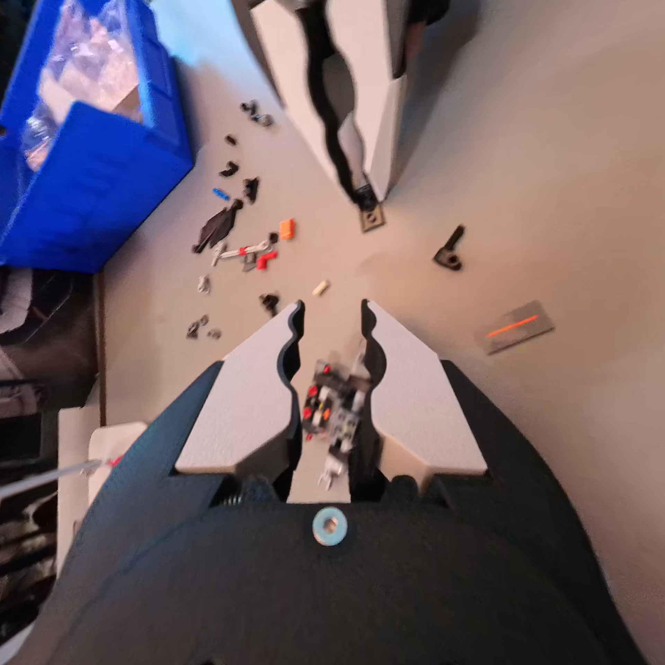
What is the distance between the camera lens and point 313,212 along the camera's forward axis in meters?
0.218

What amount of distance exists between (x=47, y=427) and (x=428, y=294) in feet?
4.264

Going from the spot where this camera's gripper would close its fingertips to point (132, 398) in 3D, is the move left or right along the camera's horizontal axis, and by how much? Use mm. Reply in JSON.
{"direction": "left", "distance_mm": 247}

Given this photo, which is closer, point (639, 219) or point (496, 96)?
point (639, 219)

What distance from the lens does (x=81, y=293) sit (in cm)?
41.7

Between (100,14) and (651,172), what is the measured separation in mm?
519

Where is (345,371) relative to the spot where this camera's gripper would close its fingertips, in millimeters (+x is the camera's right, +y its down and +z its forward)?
(9, 43, 43)

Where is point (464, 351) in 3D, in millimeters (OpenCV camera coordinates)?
(74, 11, 157)

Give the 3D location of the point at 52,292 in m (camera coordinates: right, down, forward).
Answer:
(-0.389, -0.056, 0.388)

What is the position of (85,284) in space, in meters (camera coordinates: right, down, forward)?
(-0.376, -0.073, 0.424)

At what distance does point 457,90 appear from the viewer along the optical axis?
168 millimetres

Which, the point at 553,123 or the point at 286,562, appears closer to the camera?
the point at 286,562

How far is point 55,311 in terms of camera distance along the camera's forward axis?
15.10 inches

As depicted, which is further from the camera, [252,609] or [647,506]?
[647,506]

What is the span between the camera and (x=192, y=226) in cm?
30.3

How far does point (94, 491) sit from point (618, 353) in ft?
1.780

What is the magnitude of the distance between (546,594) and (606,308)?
0.446 ft

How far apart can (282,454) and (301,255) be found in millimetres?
178

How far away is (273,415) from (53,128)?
1.821ft

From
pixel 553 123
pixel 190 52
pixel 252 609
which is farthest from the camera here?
pixel 190 52

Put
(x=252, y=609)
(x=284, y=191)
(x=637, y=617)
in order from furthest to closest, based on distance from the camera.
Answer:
1. (x=284, y=191)
2. (x=637, y=617)
3. (x=252, y=609)

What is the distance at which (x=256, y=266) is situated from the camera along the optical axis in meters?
0.248

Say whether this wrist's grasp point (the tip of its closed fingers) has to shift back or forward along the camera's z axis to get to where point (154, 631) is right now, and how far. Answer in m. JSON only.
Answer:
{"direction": "back", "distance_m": 0.113}

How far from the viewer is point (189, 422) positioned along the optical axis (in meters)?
0.072

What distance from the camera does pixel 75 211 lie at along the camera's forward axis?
31.0cm

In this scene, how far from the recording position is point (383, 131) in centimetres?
14.7

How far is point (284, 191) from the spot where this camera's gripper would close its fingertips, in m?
0.140
